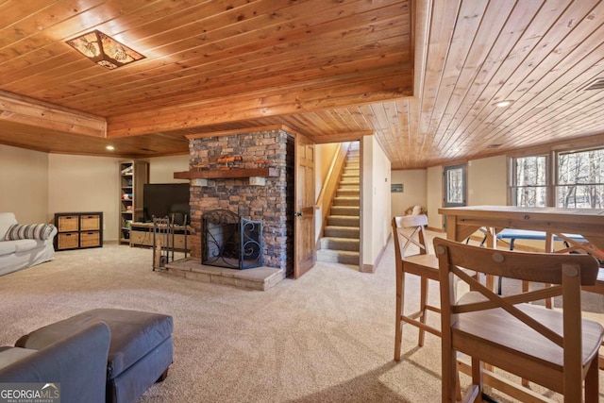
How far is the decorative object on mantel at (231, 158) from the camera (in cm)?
378.9
